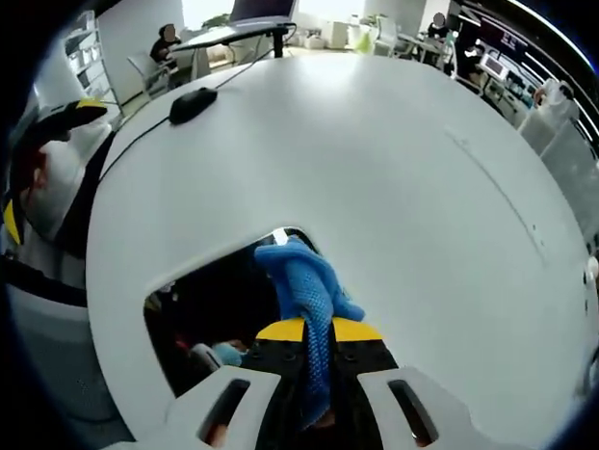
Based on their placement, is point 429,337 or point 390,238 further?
point 390,238

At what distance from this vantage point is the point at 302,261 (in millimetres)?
121

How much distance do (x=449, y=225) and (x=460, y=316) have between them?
9.3 cm

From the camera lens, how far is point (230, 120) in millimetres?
254

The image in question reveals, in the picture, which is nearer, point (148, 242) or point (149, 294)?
point (149, 294)

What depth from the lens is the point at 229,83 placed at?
33.9cm

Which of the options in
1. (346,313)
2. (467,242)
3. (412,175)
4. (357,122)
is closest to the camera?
(346,313)

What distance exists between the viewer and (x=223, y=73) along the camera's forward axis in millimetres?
383

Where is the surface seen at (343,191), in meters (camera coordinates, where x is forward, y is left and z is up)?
(0.187, -0.041, 0.032)

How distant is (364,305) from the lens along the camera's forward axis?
0.447 feet

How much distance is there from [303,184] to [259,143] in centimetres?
8.4

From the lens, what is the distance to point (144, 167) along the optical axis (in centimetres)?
21.8

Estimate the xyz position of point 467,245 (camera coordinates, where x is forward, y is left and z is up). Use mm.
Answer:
(157, -173, -20)

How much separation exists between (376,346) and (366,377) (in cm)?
2.1

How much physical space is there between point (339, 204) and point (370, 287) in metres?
0.08

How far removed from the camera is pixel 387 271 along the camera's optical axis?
14.9cm

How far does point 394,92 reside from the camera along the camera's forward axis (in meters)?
0.32

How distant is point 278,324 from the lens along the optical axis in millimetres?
93

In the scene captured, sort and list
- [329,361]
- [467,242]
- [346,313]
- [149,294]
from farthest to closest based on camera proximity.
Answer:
[467,242]
[149,294]
[346,313]
[329,361]

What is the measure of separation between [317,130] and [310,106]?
69 millimetres

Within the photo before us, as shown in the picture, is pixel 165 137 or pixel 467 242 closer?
pixel 467 242

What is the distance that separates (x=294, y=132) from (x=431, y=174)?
6.95 inches

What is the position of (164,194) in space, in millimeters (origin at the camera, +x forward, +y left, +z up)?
(191, 153, 35)
